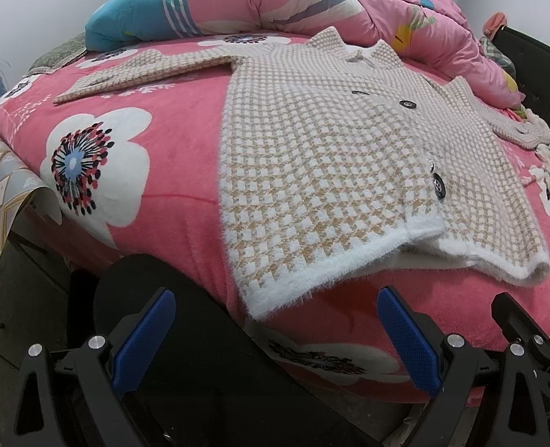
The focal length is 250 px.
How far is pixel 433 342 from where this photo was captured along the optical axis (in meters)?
0.07

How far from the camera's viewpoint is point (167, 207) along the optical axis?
0.22 metres

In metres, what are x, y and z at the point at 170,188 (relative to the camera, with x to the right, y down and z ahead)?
(-0.100, -0.033, 0.226)

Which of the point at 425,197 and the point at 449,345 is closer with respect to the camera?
the point at 449,345

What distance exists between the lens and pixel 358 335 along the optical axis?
8.10 inches

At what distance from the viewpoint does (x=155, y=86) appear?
0.33 meters

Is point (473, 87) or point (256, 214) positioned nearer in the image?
point (256, 214)

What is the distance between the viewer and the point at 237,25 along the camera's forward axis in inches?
25.18

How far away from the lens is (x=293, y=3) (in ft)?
1.85

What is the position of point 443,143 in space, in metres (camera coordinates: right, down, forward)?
(0.205, -0.097, 0.248)

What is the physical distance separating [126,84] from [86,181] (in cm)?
21.1

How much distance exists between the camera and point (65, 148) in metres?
0.25

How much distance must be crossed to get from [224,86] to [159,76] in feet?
0.43

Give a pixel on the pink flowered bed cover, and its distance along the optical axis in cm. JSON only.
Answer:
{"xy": [176, 164], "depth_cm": 23.3}

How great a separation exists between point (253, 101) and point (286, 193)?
15.6cm

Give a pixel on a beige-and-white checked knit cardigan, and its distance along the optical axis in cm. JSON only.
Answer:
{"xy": [328, 155], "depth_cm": 20.7}

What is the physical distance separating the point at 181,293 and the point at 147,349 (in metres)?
0.14

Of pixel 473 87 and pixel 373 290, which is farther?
pixel 473 87

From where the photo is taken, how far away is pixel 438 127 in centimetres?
27.6
